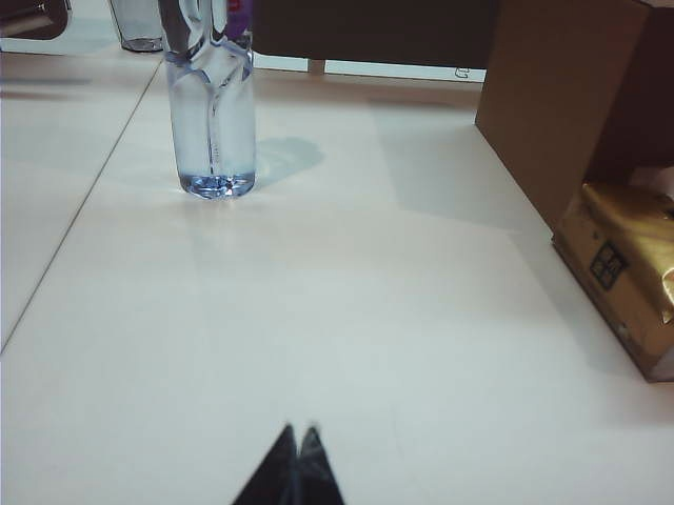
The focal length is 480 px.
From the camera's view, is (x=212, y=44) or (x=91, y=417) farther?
(x=212, y=44)

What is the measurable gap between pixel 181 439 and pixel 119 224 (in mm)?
187

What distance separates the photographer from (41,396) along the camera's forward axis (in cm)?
23.4

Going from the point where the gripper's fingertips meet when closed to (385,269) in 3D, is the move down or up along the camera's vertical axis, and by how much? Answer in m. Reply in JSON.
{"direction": "up", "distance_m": 0.027}

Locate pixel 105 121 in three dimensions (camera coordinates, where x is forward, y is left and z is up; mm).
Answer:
(480, 240, 132)

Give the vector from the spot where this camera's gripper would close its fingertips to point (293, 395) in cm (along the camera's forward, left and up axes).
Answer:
(15.4, 1.8, -3.6)

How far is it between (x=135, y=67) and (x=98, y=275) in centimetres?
40.6

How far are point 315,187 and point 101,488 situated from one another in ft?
0.910

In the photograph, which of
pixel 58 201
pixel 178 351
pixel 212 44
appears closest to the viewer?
pixel 178 351

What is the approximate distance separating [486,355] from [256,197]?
222 millimetres

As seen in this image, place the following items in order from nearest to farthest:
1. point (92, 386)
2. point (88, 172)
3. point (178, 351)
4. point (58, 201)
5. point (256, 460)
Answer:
point (256, 460), point (92, 386), point (178, 351), point (58, 201), point (88, 172)

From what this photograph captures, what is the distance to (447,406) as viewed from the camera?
0.252 meters

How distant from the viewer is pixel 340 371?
0.263 meters

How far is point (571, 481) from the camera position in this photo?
226mm

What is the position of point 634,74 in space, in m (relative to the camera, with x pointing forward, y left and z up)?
(0.310, -0.186, 0.116)

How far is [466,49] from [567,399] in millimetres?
535

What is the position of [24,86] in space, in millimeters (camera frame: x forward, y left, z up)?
(528, 354, 184)

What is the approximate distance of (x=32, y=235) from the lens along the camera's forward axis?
33.0 centimetres

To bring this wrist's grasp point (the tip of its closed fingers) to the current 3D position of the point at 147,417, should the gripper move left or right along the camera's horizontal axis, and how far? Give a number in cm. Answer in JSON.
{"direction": "left", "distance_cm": 8.6}

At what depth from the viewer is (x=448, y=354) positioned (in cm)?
28.1

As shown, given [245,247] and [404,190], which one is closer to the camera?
[245,247]

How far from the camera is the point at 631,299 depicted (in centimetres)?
29.3

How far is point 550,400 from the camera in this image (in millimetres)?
262

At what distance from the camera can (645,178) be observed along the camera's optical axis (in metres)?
0.351

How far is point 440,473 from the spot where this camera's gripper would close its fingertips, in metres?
0.152

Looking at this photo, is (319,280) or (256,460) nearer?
(256,460)

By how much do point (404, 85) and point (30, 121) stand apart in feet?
1.463
